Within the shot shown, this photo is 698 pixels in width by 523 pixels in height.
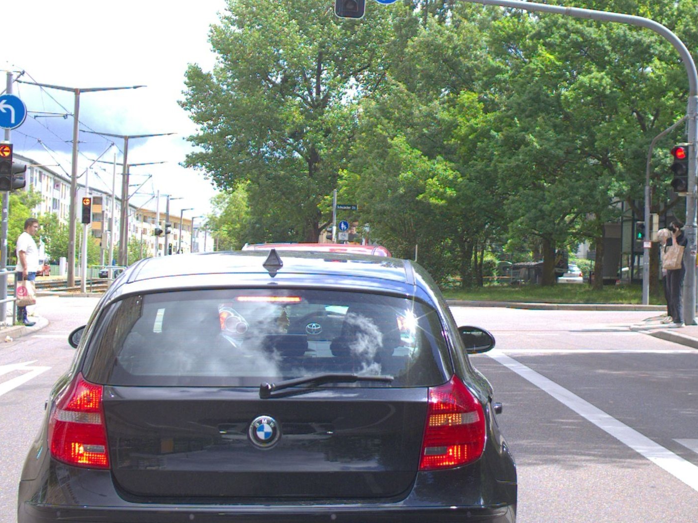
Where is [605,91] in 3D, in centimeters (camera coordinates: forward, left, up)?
(5655, -855, 562)

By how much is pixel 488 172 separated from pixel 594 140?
725 centimetres

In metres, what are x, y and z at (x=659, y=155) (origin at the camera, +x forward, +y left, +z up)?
(54.92, -10.06, 3.41)

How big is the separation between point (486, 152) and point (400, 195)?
231 inches

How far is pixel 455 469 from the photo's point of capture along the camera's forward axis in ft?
17.7

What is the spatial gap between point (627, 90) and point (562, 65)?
17.0ft

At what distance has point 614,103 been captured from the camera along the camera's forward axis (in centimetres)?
6586

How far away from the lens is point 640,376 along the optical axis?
62.4ft

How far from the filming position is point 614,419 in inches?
569

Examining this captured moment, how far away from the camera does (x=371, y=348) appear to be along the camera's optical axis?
676 cm

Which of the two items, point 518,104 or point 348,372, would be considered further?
point 518,104

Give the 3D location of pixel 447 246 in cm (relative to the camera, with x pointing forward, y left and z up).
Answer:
(6964, -403, 60)

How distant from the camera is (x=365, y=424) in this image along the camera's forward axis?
5.30 m

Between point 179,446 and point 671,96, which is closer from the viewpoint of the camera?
point 179,446

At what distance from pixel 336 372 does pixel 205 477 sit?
0.77m

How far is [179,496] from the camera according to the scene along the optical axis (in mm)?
5291

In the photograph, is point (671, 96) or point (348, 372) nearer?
point (348, 372)

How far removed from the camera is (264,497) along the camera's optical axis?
5309 millimetres

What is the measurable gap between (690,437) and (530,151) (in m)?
49.4

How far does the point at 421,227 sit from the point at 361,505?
66.8 m

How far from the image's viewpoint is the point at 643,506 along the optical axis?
9773mm

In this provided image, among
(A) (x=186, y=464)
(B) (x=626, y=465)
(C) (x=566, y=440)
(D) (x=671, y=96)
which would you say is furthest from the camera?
(D) (x=671, y=96)

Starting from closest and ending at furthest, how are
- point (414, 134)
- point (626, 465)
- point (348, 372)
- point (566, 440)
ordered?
point (348, 372), point (626, 465), point (566, 440), point (414, 134)
